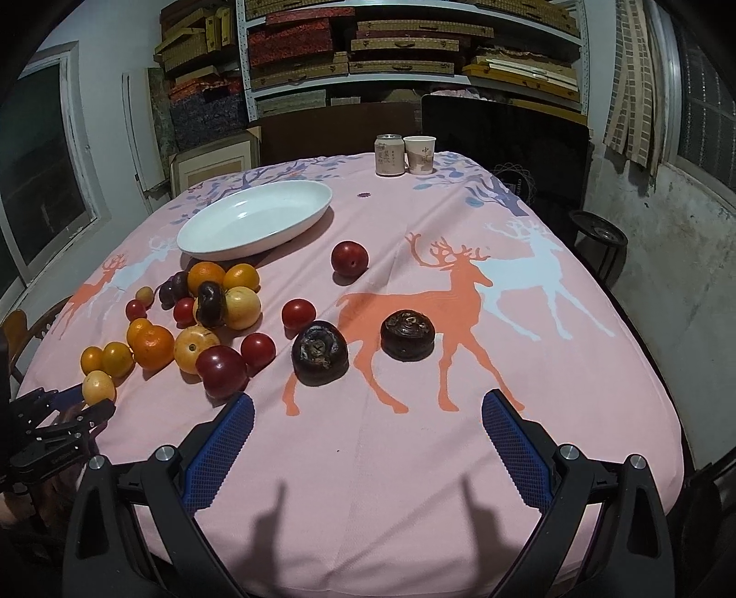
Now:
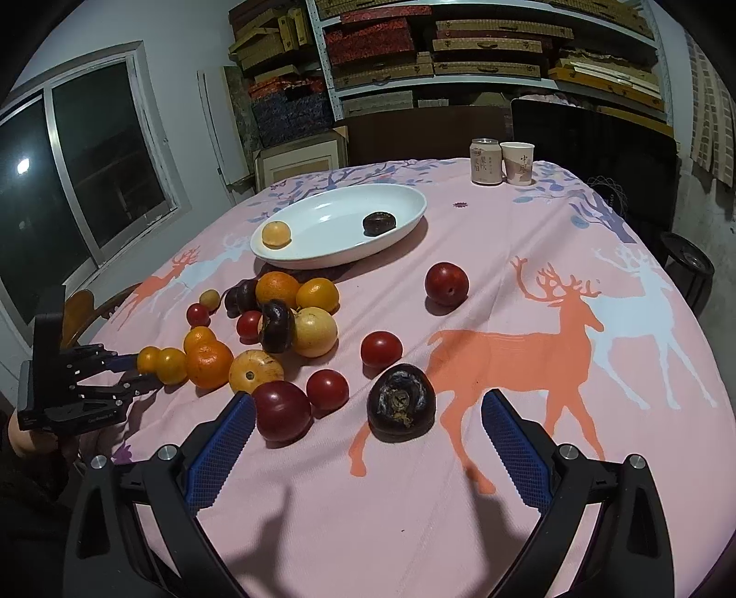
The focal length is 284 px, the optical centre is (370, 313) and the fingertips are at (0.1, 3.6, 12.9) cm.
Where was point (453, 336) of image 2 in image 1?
[357, 297]
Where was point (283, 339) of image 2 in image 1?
[217, 313]
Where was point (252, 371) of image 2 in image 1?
[194, 343]
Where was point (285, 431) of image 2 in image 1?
[227, 386]
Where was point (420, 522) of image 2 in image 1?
[351, 442]
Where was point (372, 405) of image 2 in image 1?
[296, 355]
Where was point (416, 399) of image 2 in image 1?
[330, 345]
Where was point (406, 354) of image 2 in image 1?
[320, 315]
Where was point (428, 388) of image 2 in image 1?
[339, 337]
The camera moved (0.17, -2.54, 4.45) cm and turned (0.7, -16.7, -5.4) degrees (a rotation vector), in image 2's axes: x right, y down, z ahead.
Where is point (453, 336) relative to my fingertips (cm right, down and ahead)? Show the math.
Same point in image 1: (357, 297)
Lens distortion: small
Corrected for the turn = (357, 297) rotated by (-0.7, 16.7, 5.4) degrees = (443, 303)
Disparity in y = 303 - 336 = -33 px
Pixels from centre = 303 - 313 = -10 px
Depth = (focal length * move down - pixels from centre * move ahead) / disparity = (284 * (-2.54) - (-10) * 4.45) / (-33) = (-721.36 - (-44.5)) / (-33) = -676.86 / (-33) = 20.5 cm
Right of the camera: about 6.2 cm
Down from the camera: about 1.7 cm
From the fingertips = (right, down, depth) - fingertips = (6.2, 1.7, 20.5) - (0.1, 3.6, 12.9) = (6.1, -1.9, 7.6) cm
If I closed now, would that point be between the fingertips? no
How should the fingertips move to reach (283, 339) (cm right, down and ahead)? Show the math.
Same point in image 1: (217, 313)
Lens distortion: too large to triangulate
Estimated depth: about 19.7 cm
Right of the camera: about -6.3 cm
Down from the camera: about 1.9 cm
From the fingertips = (right, down, depth) - fingertips = (-6.3, 1.9, 19.7) - (0.1, 3.6, 12.9) = (-6.4, -1.7, 6.8) cm
If I closed now, would that point be between the fingertips? no
